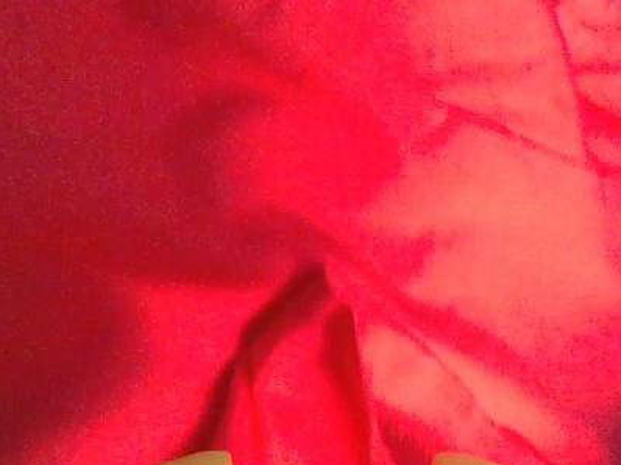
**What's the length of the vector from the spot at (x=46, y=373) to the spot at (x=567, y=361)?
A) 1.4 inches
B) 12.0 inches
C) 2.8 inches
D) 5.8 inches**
D

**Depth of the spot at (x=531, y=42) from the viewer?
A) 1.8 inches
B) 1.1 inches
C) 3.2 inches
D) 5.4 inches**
D

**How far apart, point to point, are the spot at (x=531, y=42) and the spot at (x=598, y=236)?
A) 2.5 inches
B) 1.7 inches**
A

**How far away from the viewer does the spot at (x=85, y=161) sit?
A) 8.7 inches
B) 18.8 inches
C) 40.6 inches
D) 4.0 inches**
D

